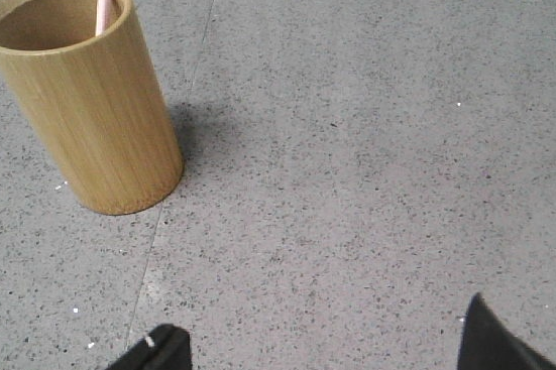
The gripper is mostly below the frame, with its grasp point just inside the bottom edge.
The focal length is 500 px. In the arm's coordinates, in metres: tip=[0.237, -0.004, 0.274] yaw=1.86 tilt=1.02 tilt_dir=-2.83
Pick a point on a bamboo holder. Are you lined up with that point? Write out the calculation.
Bamboo holder: at (88, 93)
Spot straight below the gripper: below the picture
Offset right in the picture ≈ -0.126 m
Offset up in the picture ≈ 0.175 m
Picture right, in the arm's axes = (cos(yaw), sin(yaw)) = (cos(1.86), sin(1.86)) = (-0.285, 0.958)
Picture up, in the arm's axes = (-sin(yaw), cos(yaw)) = (-0.958, -0.285)
Move = offset right × picture right + offset up × picture up = -0.126 × (-0.285, 0.958) + 0.175 × (-0.958, -0.285) = (-0.132, -0.171) m
Target = tip + move = (0.237, -0.004) + (-0.132, -0.171) = (0.105, -0.175) m
Distance to move = √((-0.132)² + (-0.171)²) = 0.216 m
Lined up (within 0.02 m)? 0.216 ≥ 0.02, so no
